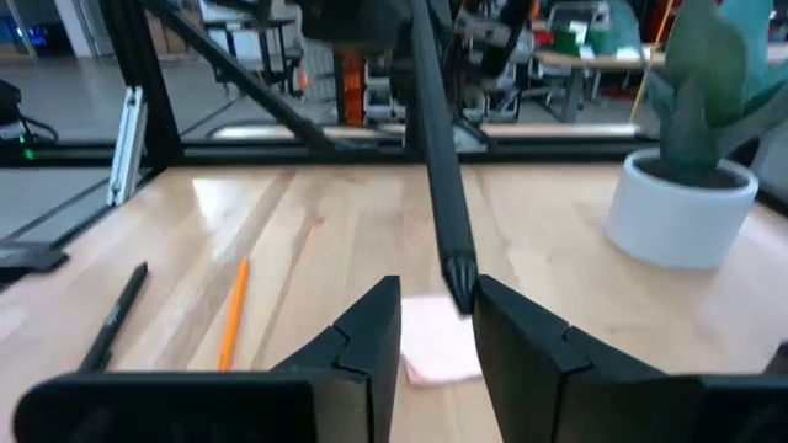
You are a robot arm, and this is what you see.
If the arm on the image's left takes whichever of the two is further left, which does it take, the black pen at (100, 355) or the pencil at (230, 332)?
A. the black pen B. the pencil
A
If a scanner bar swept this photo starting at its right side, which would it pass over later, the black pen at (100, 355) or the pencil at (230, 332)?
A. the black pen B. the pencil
A
